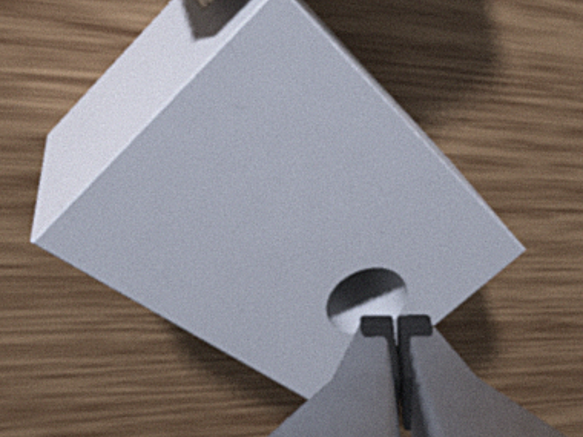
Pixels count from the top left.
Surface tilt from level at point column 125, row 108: 90°
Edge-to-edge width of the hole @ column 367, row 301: 0.023m
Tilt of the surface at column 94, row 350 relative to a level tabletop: 0°
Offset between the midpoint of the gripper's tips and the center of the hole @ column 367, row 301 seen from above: 0.012m
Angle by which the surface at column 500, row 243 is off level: 0°
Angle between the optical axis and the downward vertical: 35°
